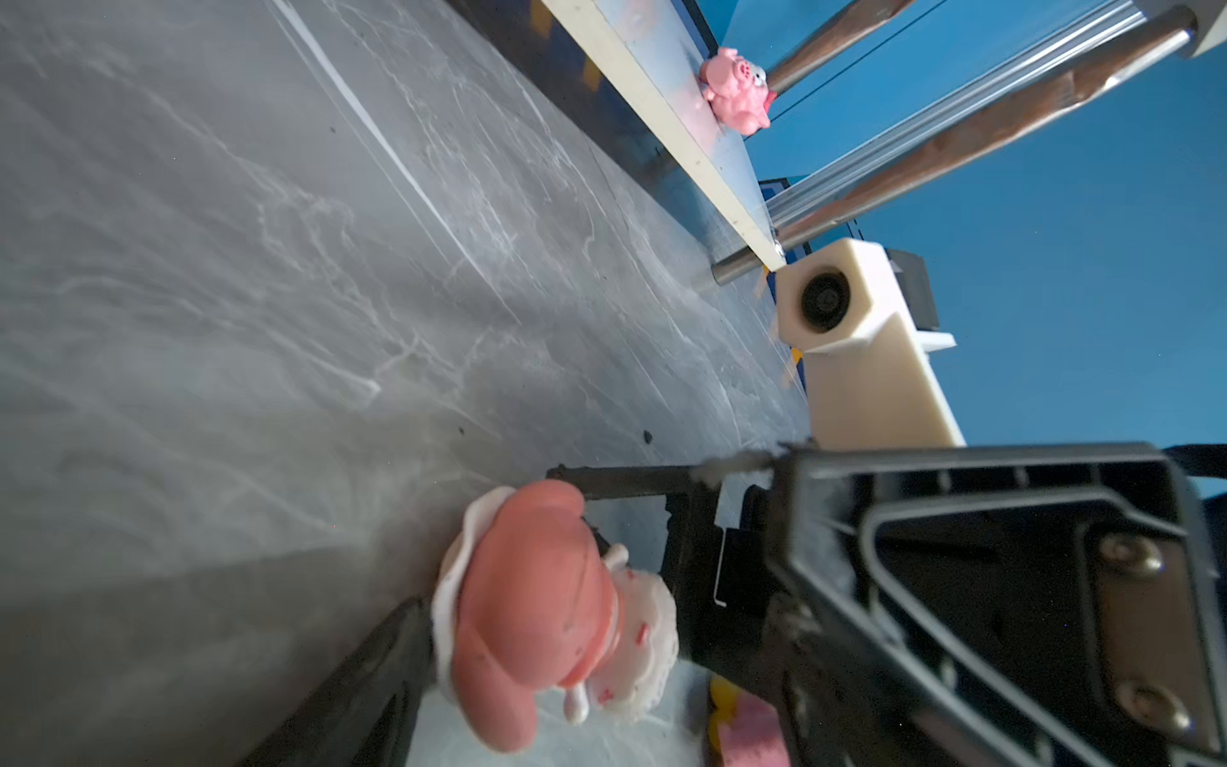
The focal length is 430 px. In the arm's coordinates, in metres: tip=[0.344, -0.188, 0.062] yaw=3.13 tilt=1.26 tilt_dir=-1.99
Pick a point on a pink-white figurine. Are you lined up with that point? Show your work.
Pink-white figurine: at (551, 617)
Where the gripper would land, going straight down: (594, 624)
Offset right in the picture ~ -0.007 m
Offset up in the picture ~ 0.001 m
Picture right, in the arm's axes = (cos(yaw), sin(yaw)) = (cos(3.13), sin(3.13)) = (-1.000, 0.012)
Picture up, in the arm's axes = (-sin(yaw), cos(yaw)) = (-0.012, -1.000)
Move = offset right * picture right + offset up * picture up = -0.007 * (-1.000, 0.012) + 0.001 * (-0.012, -1.000) = (0.007, -0.001) m
Goal = tip + move = (0.344, -0.188) + (0.007, -0.001) = (0.351, -0.189) m
Length of the move = sqrt(0.007**2 + (-0.001)**2) = 0.007 m
Lined up (within 0.02 m)? 0.007 < 0.02, so yes
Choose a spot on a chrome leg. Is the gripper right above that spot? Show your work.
Chrome leg: at (995, 133)
Where the gripper would land, going straight down: (594, 624)
Offset right in the picture ~ 0.243 m
Offset up in the picture ~ 0.317 m
Picture right, in the arm's axes = (cos(yaw), sin(yaw)) = (cos(3.13), sin(3.13)) = (-1.000, 0.012)
Picture up, in the arm's axes = (-sin(yaw), cos(yaw)) = (-0.012, -1.000)
Move = offset right * picture right + offset up * picture up = 0.243 * (-1.000, 0.012) + 0.317 * (-0.012, -1.000) = (-0.247, -0.314) m
Goal = tip + move = (0.344, -0.188) + (-0.247, -0.314) = (0.097, -0.502) m
Length of the move = sqrt((-0.247)**2 + (-0.314)**2) = 0.400 m
Lined up (within 0.02 m)? 0.400 >= 0.02, so no
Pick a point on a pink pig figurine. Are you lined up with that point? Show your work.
Pink pig figurine: at (737, 90)
Where the gripper would land, going straight down: (594, 624)
Offset right in the picture ~ 0.111 m
Offset up in the picture ~ 0.353 m
Picture right, in the arm's axes = (cos(yaw), sin(yaw)) = (cos(3.13), sin(3.13)) = (-1.000, 0.012)
Picture up, in the arm's axes = (-sin(yaw), cos(yaw)) = (-0.012, -1.000)
Move = offset right * picture right + offset up * picture up = 0.111 * (-1.000, 0.012) + 0.353 * (-0.012, -1.000) = (-0.115, -0.352) m
Goal = tip + move = (0.344, -0.188) + (-0.115, -0.352) = (0.229, -0.540) m
Length of the move = sqrt((-0.115)**2 + (-0.352)**2) = 0.370 m
Lined up (within 0.02 m)? 0.370 >= 0.02, so no
